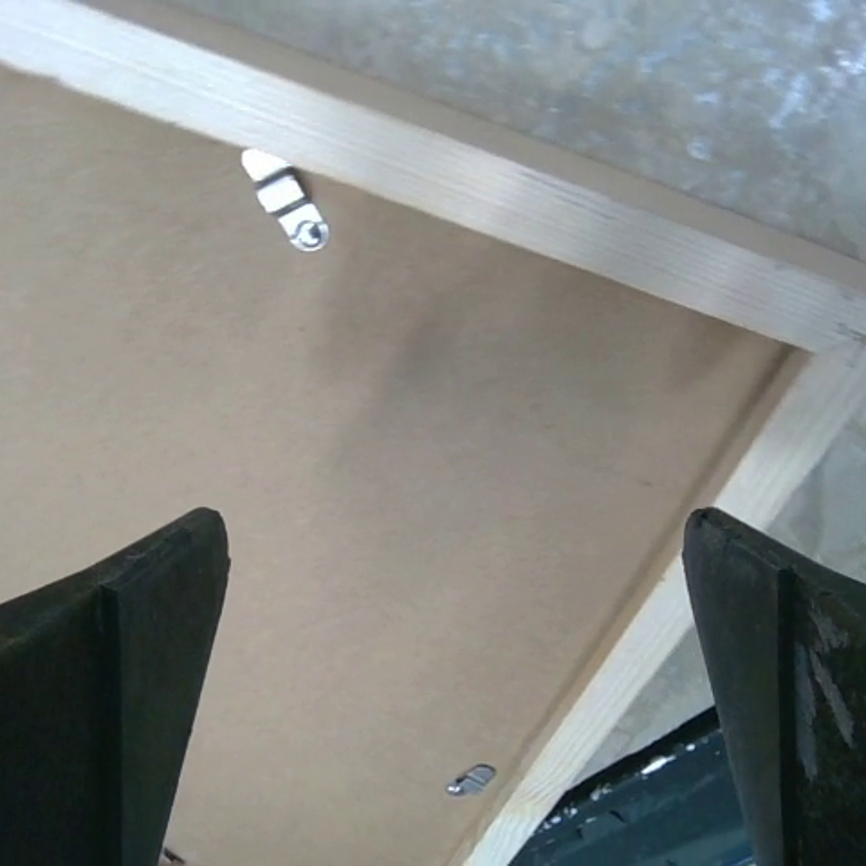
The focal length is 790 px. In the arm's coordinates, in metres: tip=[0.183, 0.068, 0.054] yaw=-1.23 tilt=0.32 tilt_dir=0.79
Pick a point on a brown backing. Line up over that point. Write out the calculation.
Brown backing: at (26, 350)
Spot straight below the gripper: (483, 406)
Error right in the image ~ -0.109 m
Error up in the image ~ 0.011 m
Image right, in the arm's axes = (cos(yaw), sin(yaw)) = (cos(-1.23), sin(-1.23)) = (0.334, -0.942)
Image up, in the arm's axes = (-sin(yaw), cos(yaw)) = (0.942, 0.334)
Move = error right * image right + error up * image up = -0.109 * (0.334, -0.942) + 0.011 * (0.942, 0.334) = (-0.026, 0.106) m
Goal = tip + move = (0.183, 0.068) + (-0.026, 0.106) = (0.157, 0.174) m
Distance to move = sqrt((-0.026)**2 + 0.106**2) = 0.109 m
Lined up already (within 0.02 m)? 0.109 >= 0.02, so no
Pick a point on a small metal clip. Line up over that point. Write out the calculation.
Small metal clip: at (287, 202)
Spot straight below the gripper: (483, 406)
Error right in the image ~ -0.041 m
Error up in the image ~ 0.047 m
Image right, in the arm's axes = (cos(yaw), sin(yaw)) = (cos(-1.23), sin(-1.23)) = (0.334, -0.942)
Image up, in the arm's axes = (-sin(yaw), cos(yaw)) = (0.942, 0.334)
Move = error right * image right + error up * image up = -0.041 * (0.334, -0.942) + 0.047 * (0.942, 0.334) = (0.031, 0.054) m
Goal = tip + move = (0.183, 0.068) + (0.031, 0.054) = (0.214, 0.122) m
Distance to move = sqrt(0.031**2 + 0.054**2) = 0.062 m
Lined up already (within 0.02 m)? 0.062 >= 0.02, so no
